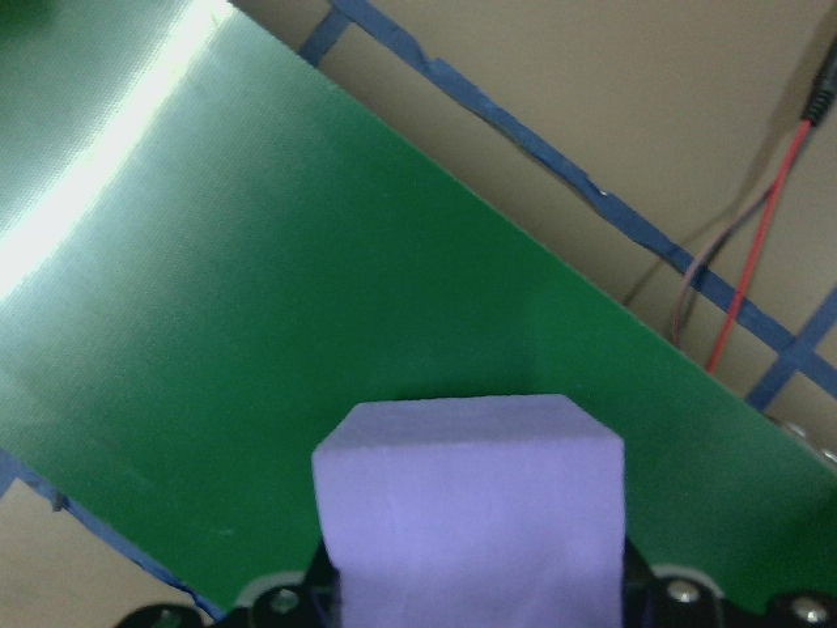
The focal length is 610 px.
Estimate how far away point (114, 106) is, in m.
0.181
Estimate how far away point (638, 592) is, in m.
0.114
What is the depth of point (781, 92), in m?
0.246
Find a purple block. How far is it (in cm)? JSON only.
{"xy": [472, 510], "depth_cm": 12.5}
